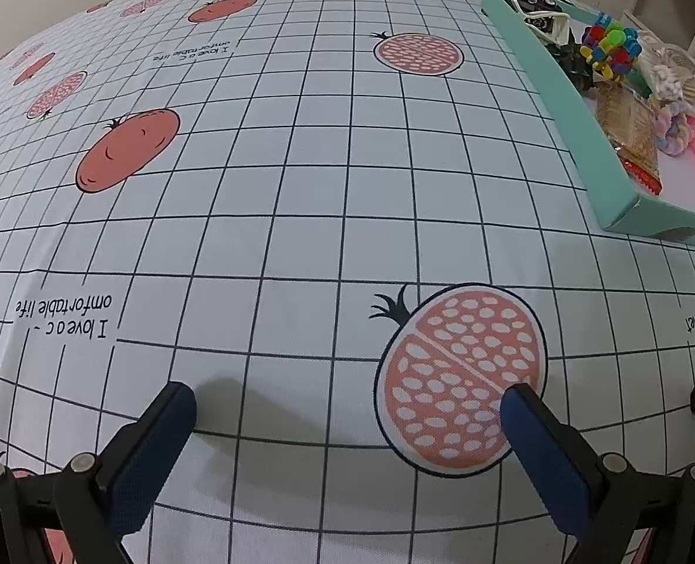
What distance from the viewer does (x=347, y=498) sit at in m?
0.099

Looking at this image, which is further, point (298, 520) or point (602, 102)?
point (602, 102)

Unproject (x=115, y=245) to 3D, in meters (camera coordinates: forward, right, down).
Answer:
(0.141, -0.107, -0.017)

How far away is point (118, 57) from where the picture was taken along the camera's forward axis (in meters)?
0.234

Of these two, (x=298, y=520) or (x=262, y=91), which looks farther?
(x=262, y=91)

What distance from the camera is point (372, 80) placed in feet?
0.629

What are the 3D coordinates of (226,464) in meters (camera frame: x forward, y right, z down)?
(0.103, -0.040, 0.060)

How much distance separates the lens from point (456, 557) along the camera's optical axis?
8.8 centimetres

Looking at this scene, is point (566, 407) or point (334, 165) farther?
point (334, 165)

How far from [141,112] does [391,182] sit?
0.169 meters

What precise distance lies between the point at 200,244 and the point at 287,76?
127 millimetres

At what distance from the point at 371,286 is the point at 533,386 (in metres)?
0.071

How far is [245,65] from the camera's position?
8.01 inches

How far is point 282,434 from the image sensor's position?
10.8cm

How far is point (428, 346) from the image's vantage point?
121 millimetres

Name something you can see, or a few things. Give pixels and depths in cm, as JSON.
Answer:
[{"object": "bare tablecloth", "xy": [289, 174], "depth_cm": 15.6}]

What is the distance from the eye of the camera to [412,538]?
9.2 cm

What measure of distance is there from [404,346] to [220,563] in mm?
100
